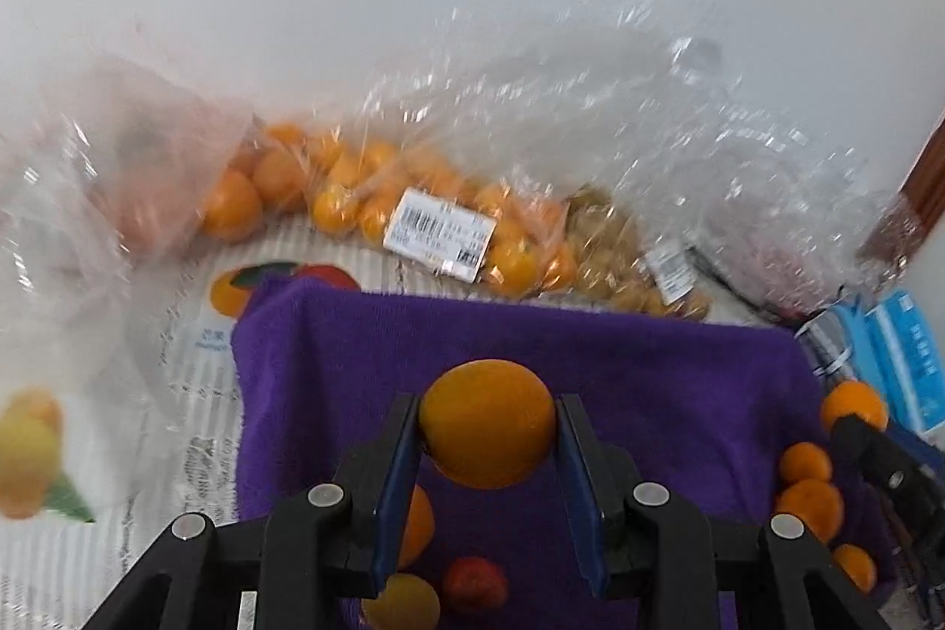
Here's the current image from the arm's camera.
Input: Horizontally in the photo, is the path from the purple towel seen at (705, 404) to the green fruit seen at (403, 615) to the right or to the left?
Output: left
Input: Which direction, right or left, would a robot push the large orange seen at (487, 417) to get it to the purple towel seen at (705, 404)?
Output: right
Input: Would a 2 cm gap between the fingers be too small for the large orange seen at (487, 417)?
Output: yes
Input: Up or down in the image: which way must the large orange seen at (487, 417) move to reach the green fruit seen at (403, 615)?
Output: down
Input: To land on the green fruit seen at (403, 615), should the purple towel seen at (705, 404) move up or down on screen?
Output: down
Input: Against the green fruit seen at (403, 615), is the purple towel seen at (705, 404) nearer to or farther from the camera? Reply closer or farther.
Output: farther
